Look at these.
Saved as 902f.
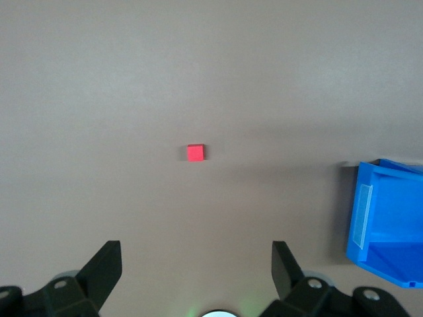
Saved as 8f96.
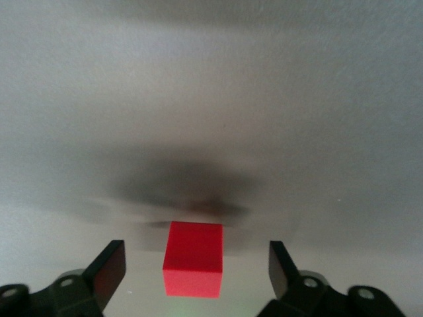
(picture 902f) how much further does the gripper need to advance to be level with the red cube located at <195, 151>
16.5 inches
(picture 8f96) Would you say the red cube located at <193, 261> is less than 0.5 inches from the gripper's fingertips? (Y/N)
N
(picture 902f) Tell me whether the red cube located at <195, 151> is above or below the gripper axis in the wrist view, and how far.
up by 1.8 inches
